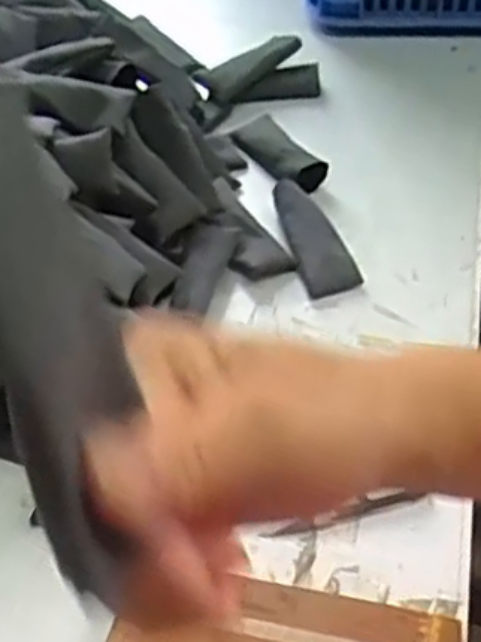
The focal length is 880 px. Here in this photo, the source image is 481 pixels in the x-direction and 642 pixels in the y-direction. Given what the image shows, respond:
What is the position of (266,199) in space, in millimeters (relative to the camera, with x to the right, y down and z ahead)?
(21, -98, 706)

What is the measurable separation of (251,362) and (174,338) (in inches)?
0.82

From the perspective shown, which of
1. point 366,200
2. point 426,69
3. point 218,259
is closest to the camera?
point 218,259

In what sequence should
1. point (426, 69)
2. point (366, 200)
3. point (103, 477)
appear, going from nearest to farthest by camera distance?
point (103, 477), point (366, 200), point (426, 69)

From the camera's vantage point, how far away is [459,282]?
0.656 m

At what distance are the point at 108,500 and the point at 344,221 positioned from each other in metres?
0.524

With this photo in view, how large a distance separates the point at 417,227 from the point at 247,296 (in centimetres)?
16.2

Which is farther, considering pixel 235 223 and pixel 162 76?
pixel 162 76

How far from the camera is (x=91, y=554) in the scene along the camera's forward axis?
191mm

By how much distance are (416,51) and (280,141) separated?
211 mm

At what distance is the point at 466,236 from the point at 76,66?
1.038 feet

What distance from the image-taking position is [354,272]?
0.646 meters

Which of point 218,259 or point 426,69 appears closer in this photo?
point 218,259

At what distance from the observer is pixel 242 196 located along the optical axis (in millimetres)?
712

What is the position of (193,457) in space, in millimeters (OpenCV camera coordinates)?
(-11, 31, 203)

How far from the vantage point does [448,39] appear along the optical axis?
33.84 inches

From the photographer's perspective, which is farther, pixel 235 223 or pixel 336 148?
pixel 336 148

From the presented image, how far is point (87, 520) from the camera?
18.7 cm

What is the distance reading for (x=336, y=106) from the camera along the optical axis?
0.806m

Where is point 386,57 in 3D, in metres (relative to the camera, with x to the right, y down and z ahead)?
(0.143, -0.259, 0.865)

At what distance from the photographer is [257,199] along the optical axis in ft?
2.326

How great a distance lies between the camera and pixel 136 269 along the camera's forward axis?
1.873 feet

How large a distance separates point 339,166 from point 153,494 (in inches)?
22.51
